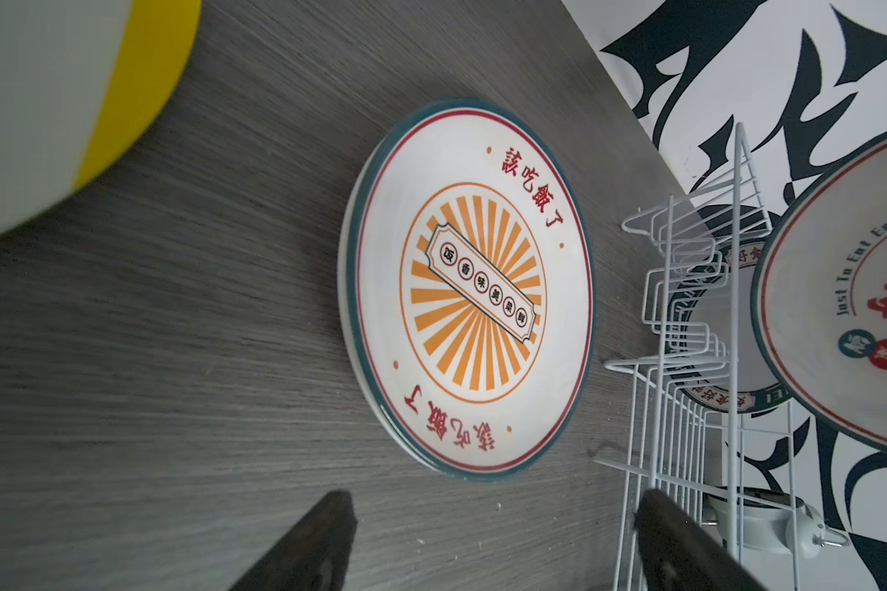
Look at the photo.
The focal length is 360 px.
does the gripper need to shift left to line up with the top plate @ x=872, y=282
no
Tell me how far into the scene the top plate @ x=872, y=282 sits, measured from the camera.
roughly 238 mm
